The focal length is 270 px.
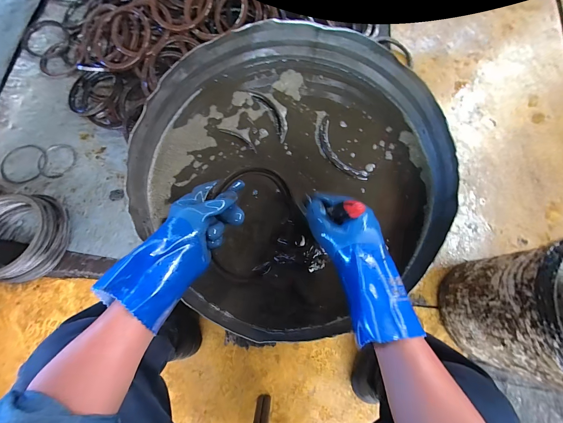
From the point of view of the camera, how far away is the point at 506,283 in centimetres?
54.1

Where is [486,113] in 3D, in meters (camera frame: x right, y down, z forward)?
(0.696, -0.333, 0.931)

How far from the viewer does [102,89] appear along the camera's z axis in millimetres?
894

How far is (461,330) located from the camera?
65.1 cm

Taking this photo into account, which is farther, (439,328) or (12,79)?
(12,79)

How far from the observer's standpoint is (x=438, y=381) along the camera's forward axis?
284 mm

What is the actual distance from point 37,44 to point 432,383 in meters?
1.415

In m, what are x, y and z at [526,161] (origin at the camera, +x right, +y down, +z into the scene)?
(0.768, -0.157, 0.858)

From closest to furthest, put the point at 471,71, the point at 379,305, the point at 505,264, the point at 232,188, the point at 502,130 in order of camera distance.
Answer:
1. the point at 379,305
2. the point at 232,188
3. the point at 505,264
4. the point at 502,130
5. the point at 471,71

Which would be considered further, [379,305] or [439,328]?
[439,328]

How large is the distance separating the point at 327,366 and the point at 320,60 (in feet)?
2.474

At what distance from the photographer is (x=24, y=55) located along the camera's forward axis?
0.936 meters

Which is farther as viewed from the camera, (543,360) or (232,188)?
(543,360)

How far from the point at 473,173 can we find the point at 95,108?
1199mm

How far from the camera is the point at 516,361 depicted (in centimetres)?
53.6

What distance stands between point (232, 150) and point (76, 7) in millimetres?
1053

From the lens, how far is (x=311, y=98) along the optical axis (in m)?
0.592

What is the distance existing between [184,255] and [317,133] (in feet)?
1.214

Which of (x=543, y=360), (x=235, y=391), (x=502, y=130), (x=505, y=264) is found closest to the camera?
(x=543, y=360)

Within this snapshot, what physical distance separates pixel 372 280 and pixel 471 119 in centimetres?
89.6

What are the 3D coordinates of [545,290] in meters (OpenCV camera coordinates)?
(0.443, 0.132, 0.460)

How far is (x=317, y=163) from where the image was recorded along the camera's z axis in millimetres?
545

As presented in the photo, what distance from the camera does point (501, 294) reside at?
0.544 meters
